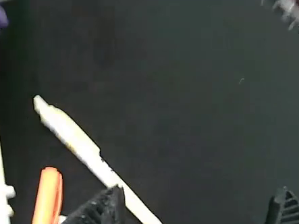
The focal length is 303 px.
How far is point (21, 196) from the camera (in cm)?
21.1
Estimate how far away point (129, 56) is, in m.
0.268
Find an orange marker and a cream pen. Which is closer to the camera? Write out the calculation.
Orange marker: at (46, 202), depth ~ 21.1 cm
Cream pen: at (98, 164), depth ~ 23.4 cm
Depths: 21.1 < 23.4
Closer: orange marker
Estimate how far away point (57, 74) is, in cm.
24.1
